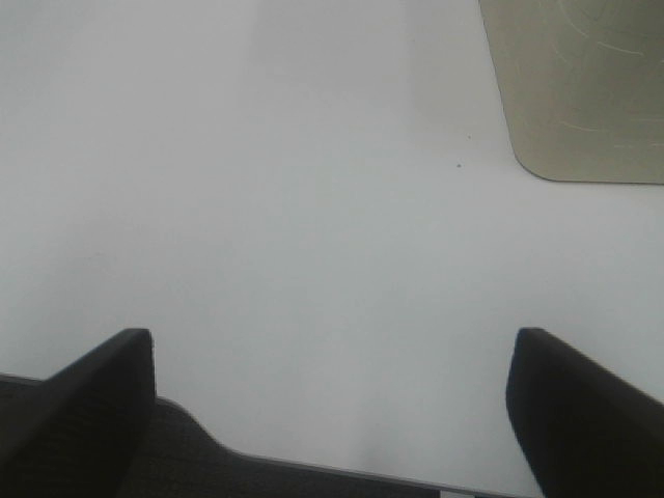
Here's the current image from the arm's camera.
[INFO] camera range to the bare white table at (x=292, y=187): 16.0 in
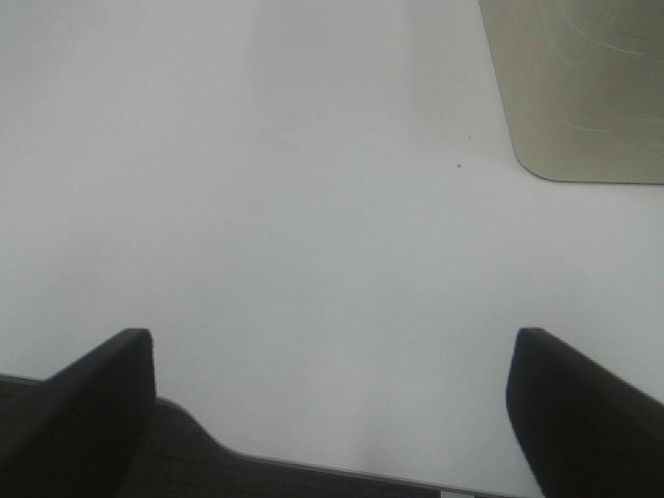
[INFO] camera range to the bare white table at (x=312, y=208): 15.6 in
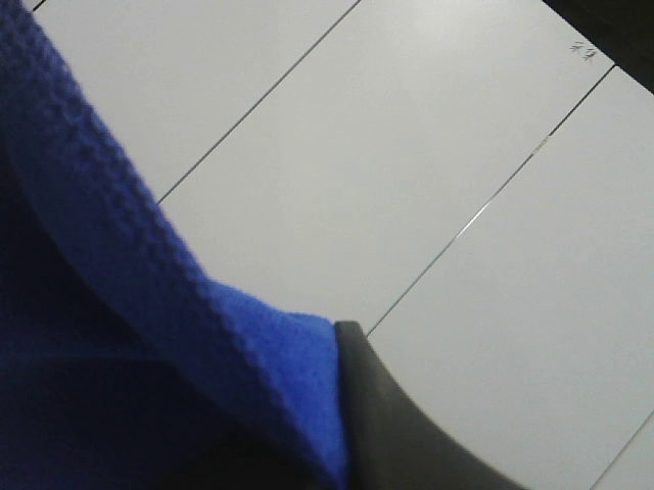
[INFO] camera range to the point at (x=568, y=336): 27.1 in
